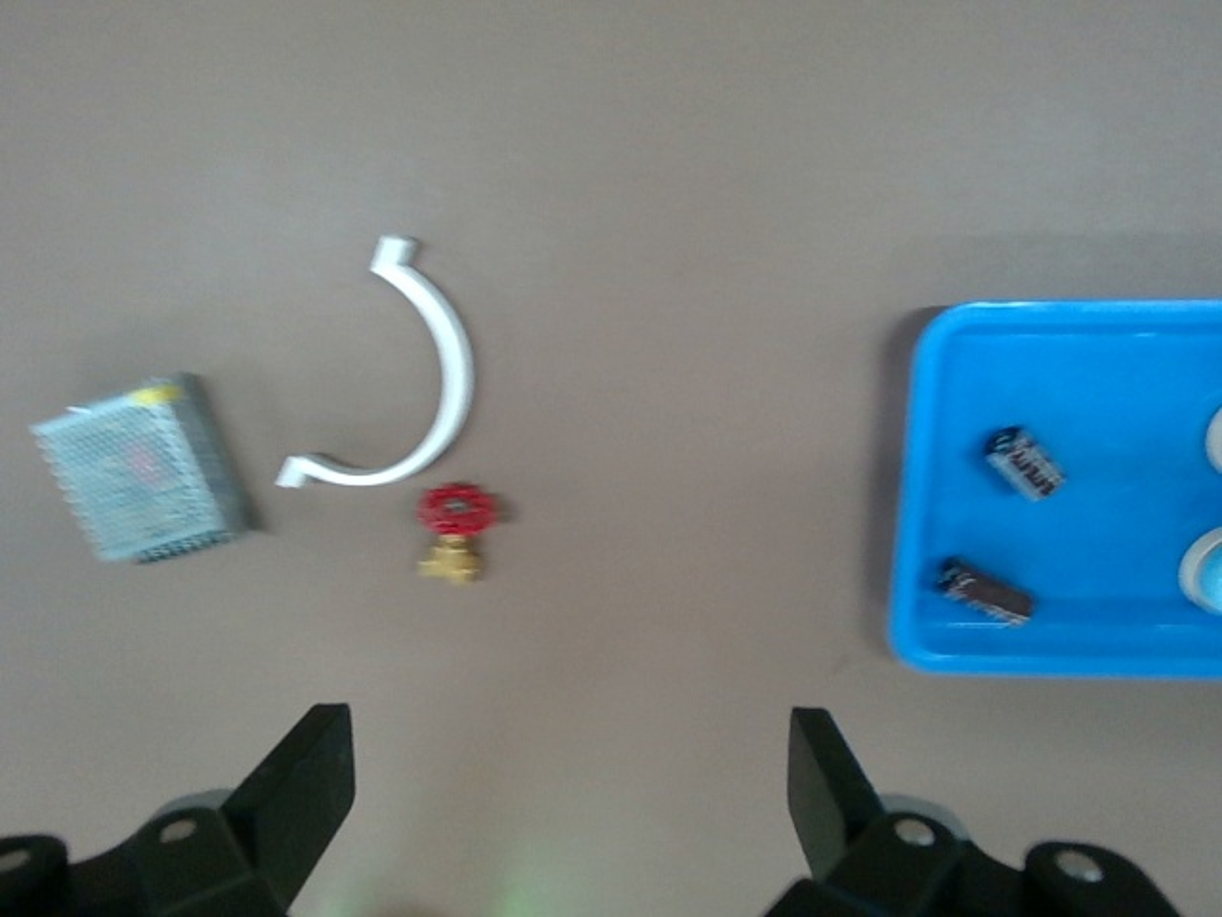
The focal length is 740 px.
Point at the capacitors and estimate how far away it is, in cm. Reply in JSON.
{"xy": [988, 595], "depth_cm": 51.7}
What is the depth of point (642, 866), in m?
0.631
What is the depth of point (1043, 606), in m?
0.543
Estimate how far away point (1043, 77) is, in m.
0.457
